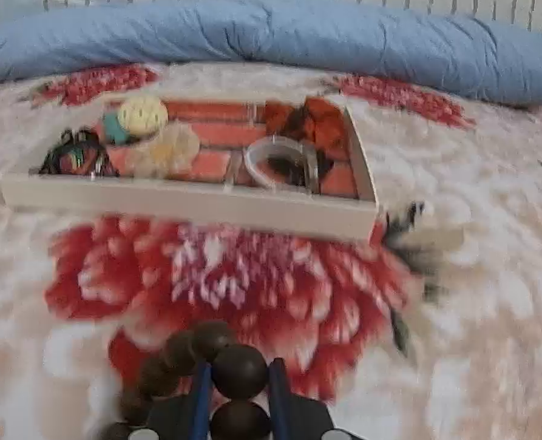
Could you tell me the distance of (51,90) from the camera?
63.5cm

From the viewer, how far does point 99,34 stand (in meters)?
0.716

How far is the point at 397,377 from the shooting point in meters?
0.192

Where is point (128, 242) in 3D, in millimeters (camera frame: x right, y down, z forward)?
(-105, 15, 263)

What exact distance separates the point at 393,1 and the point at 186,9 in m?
0.696

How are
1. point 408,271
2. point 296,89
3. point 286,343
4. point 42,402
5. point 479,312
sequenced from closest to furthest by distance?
point 42,402 < point 286,343 < point 479,312 < point 408,271 < point 296,89

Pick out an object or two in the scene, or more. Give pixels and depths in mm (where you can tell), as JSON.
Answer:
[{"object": "rolled blue quilt", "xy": [267, 37], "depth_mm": 728}, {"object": "dark brown bead bracelet", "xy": [240, 371]}, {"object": "round clear box", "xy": [277, 161]}, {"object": "white divided tray", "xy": [189, 204], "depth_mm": 277}, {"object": "amber-brown clip", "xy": [307, 119], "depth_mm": 395}]

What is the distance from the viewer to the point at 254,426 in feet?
0.324

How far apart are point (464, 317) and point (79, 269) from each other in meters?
0.274

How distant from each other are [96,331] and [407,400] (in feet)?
0.606

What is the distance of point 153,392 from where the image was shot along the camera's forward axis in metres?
0.138

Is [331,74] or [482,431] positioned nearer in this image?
[482,431]

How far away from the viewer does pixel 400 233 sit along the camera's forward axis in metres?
0.307

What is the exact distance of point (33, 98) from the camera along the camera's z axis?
59.4 cm

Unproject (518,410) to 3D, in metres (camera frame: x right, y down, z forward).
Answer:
(0.155, 0.107, 0.168)

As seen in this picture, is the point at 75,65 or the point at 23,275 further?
the point at 75,65

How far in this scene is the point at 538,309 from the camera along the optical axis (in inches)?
9.16

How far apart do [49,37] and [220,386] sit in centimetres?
93.8
